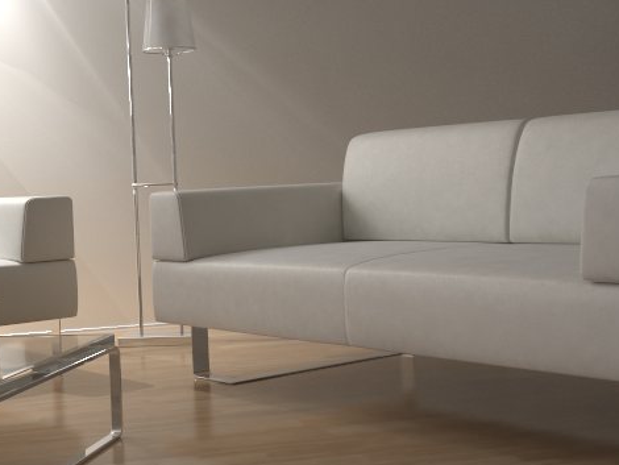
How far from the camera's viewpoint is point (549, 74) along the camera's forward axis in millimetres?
5381

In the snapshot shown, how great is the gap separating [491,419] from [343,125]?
2.50m

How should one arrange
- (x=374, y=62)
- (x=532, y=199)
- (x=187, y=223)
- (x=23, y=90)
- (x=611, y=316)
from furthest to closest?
(x=374, y=62), (x=23, y=90), (x=187, y=223), (x=532, y=199), (x=611, y=316)

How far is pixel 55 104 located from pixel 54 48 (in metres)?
0.24

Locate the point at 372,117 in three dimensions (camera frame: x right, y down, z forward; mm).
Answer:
(281, -517, 5166)

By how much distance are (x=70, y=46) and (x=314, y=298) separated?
7.78 ft

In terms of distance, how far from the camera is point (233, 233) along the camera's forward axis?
11.3 feet

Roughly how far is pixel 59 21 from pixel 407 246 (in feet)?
7.63

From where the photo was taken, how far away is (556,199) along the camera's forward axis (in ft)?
10.1

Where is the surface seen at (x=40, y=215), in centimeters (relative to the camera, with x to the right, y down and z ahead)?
(-85, -6, 363)

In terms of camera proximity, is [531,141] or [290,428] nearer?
[290,428]

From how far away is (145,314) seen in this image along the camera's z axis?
494cm

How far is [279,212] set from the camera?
11.7 ft

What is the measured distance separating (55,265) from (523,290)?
180cm

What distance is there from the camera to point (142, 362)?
3.94m

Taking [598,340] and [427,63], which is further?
[427,63]

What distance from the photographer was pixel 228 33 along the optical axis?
196 inches

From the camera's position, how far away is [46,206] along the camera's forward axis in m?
3.65

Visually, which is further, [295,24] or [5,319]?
[295,24]

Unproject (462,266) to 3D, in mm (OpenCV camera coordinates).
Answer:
(340, 74, 2586)

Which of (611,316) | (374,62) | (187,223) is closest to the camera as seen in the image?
(611,316)

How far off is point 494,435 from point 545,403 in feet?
1.22

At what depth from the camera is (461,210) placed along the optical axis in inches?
131
